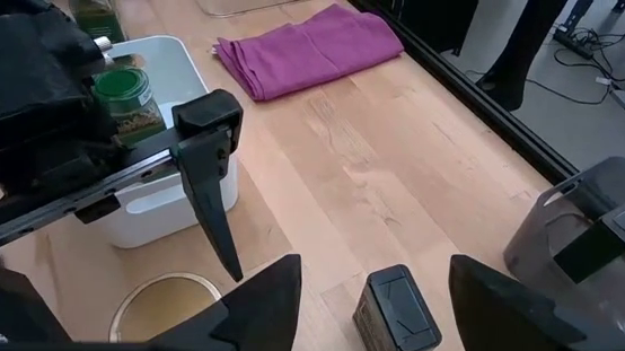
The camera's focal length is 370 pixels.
Question: To line the hand up with the small dark tin @ (x=396, y=319), how far left or right, and how far up or down in cm? No need to be exact.
Answer: Translate 3 cm to the right and 9 cm down.

Question: tool tip to the white bin @ (x=158, y=217), distance please
Give it in cm. No need to be exact.
Answer: I'd put it at 26 cm.

Question: By how much should the gripper move forward to bring its tips level with the small dark tin @ (x=396, y=319) in cm? No need to be exact.
Answer: The small dark tin @ (x=396, y=319): 10 cm.

